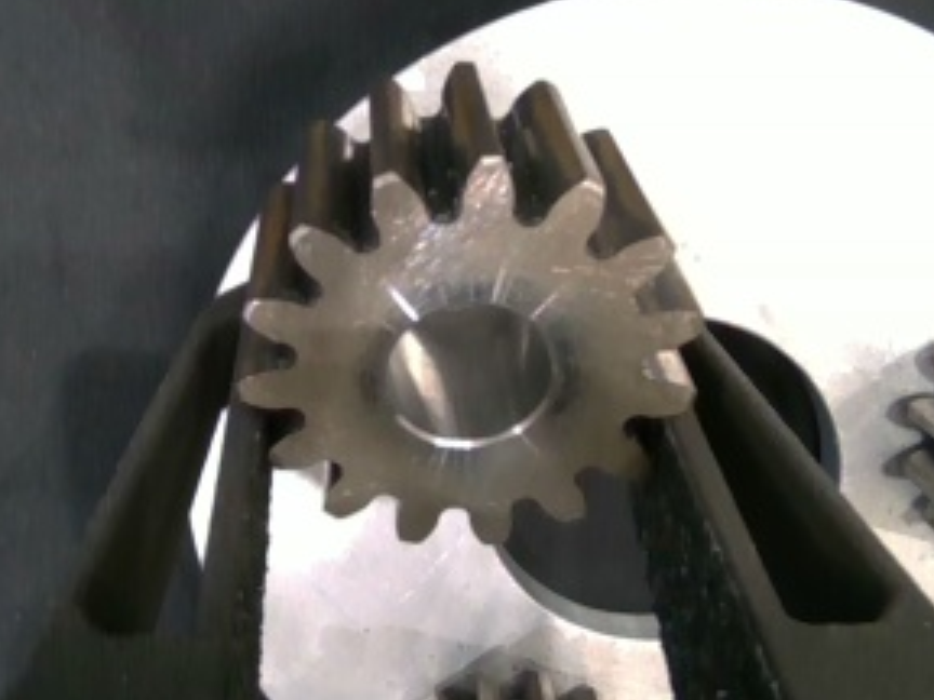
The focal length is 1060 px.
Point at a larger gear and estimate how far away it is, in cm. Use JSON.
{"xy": [481, 409], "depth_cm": 10.1}
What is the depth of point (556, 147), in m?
0.10
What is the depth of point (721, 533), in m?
0.08
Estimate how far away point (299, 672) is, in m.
0.17
